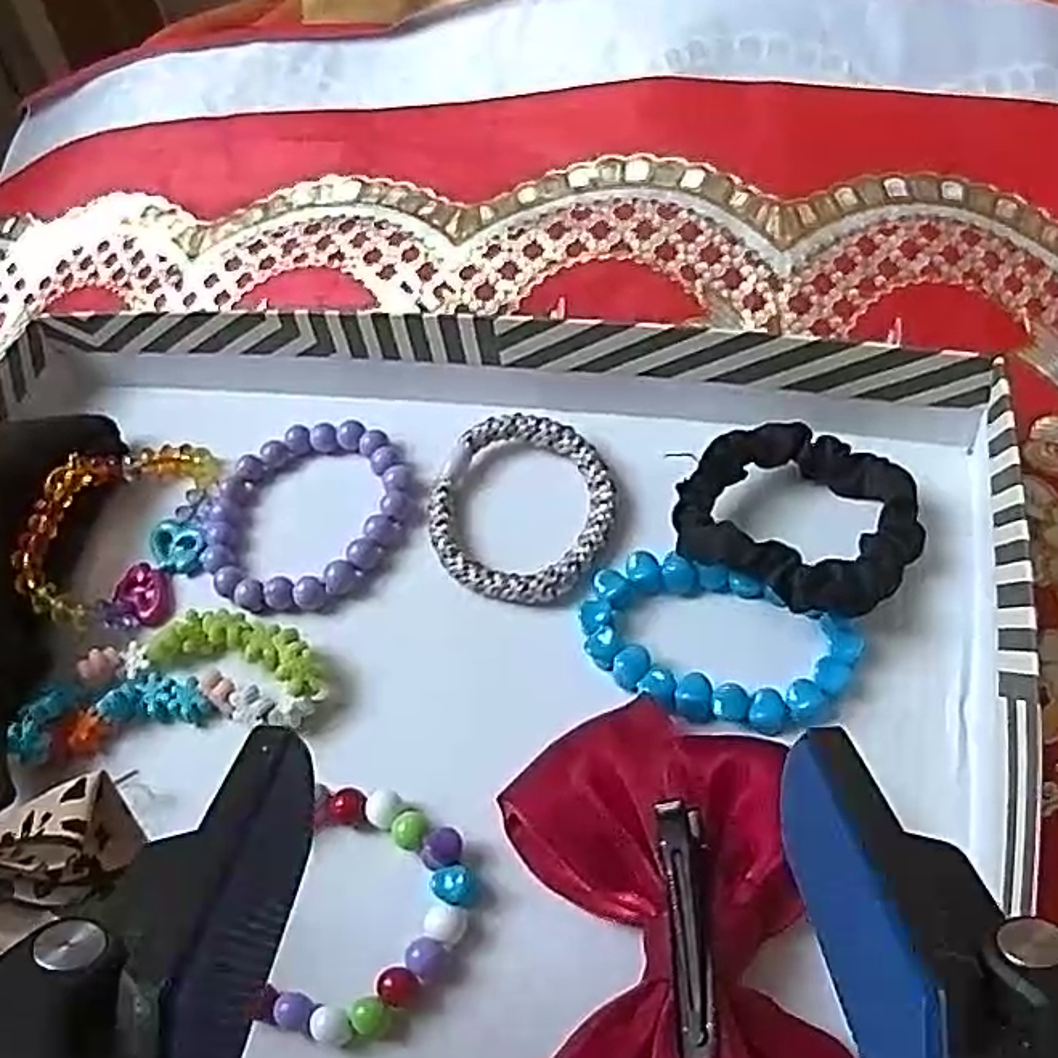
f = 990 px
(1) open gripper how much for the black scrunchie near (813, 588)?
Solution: 6.2 centimetres
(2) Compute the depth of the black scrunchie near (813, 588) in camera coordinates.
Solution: 23.9 centimetres
